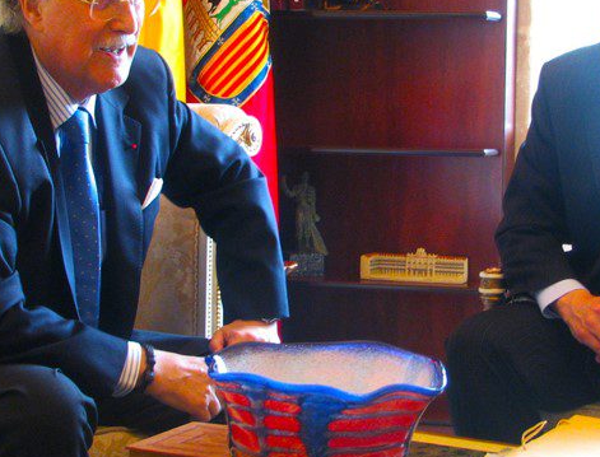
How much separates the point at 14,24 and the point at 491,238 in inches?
72.7

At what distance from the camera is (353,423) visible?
3.34ft

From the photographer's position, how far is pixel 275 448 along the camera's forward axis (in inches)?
40.6

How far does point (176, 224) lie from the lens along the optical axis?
99.3 inches

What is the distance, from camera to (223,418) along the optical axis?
2031 millimetres

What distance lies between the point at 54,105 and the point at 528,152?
101cm

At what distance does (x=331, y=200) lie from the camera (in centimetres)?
367

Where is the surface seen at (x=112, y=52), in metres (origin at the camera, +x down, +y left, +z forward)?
(-0.31, 0.33, 1.95)

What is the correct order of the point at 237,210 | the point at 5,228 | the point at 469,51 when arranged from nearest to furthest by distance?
the point at 5,228, the point at 237,210, the point at 469,51

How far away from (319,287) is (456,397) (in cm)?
144

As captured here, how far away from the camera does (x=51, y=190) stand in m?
1.89

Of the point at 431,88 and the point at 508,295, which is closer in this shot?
the point at 508,295

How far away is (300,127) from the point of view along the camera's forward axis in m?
3.65

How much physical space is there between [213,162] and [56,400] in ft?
2.26

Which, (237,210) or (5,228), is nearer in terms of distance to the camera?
(5,228)

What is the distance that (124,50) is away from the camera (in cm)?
197

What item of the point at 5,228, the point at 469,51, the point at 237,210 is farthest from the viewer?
the point at 469,51

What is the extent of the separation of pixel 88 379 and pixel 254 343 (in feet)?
2.17

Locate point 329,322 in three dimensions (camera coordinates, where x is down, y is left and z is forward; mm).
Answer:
(313, -98, 3674)

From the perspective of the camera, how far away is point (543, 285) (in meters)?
2.18

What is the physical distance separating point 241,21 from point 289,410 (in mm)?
2263

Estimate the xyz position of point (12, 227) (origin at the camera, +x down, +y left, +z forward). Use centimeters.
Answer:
(0, 47, 182)
